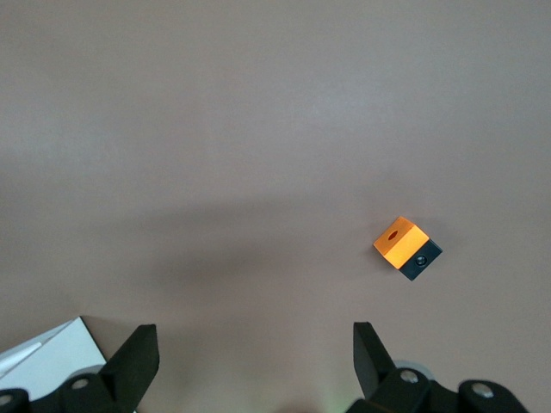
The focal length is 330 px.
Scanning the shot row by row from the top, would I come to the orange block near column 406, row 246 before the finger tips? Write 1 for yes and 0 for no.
1.

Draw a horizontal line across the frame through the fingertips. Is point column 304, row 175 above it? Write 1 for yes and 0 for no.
1.

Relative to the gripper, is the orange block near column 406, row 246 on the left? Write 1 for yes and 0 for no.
0

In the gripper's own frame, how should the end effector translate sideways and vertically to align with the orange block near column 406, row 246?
Move the gripper 22.1 centimeters right and 4.5 centimeters down.

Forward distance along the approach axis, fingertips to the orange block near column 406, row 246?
About 36.4 centimeters along the axis.

